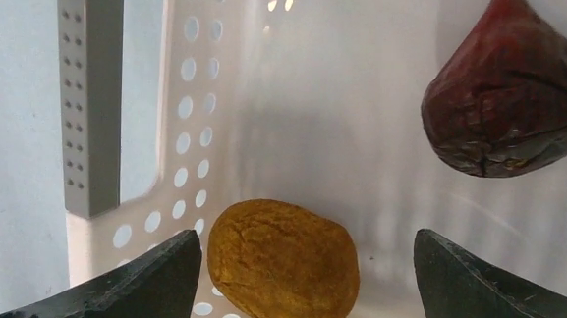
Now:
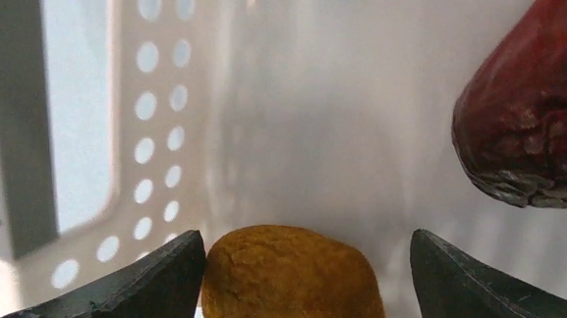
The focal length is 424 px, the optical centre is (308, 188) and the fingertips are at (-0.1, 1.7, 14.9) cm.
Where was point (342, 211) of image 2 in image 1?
[334, 196]
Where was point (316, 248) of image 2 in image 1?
[314, 229]
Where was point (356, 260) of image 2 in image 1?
[343, 237]
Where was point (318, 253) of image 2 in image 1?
[316, 234]
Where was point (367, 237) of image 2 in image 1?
[353, 217]
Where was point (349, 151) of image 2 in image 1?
[343, 147]
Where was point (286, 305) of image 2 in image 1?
[292, 277]
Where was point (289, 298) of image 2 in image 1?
[295, 272]
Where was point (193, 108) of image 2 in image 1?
[220, 113]
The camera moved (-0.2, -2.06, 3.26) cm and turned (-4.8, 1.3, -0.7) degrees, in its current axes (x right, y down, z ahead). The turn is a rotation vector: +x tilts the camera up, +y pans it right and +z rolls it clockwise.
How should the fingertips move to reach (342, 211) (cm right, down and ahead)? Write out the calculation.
Match in image 1: (334, 196)
Lens distortion: small
With the camera's turn undone = (334, 196) rotated by (4.8, -1.3, 0.7) degrees = (325, 161)
Disparity in y = 161 - 211 = -50 px
Pixels from centre = 161 - 188 = -27 px
Depth = (focal length * move down - pixels from centre * move ahead) / disparity = (424 * (-2.06) - (-27) * 3.26) / (-50) = (-873.44 - (-88.02)) / (-50) = -785.42 / (-50) = 15.7 cm
Right of the camera = (x - centre x) * depth / focal length = (342 - 308) * 15.7 / 424 = 1.3 cm
Down from the camera = (y - centre y) * depth / focal length = (211 - 188) * 15.7 / 424 = 0.9 cm
Offset = (right, down, depth) - fingertips = (1.3, 0.9, 15.7) - (-0.1, 1.7, 14.9) = (1.4, -0.8, 0.8) cm
Between the fingers? maybe
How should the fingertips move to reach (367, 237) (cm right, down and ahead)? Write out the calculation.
Match in image 1: (353, 217)
Lens distortion: small
With the camera's turn undone = (353, 217) rotated by (4.8, -1.3, 0.7) degrees = (343, 182)
Disparity in y = 182 - 237 = -55 px
Pixels from centre = 182 - 188 = -6 px
Depth = (focal length * move down - pixels from centre * move ahead) / disparity = (424 * (-2.06) - (-6) * 3.26) / (-55) = (-873.44 - (-19.56)) / (-55) = -853.88 / (-55) = 15.5 cm
Right of the camera = (x - centre x) * depth / focal length = (367 - 308) * 15.5 / 424 = 2.2 cm
Down from the camera = (y - centre y) * depth / focal length = (237 - 188) * 15.5 / 424 = 1.8 cm
Offset = (right, down, depth) - fingertips = (2.2, 1.8, 15.5) - (-0.1, 1.7, 14.9) = (2.3, 0.1, 0.6) cm
Between the fingers? maybe
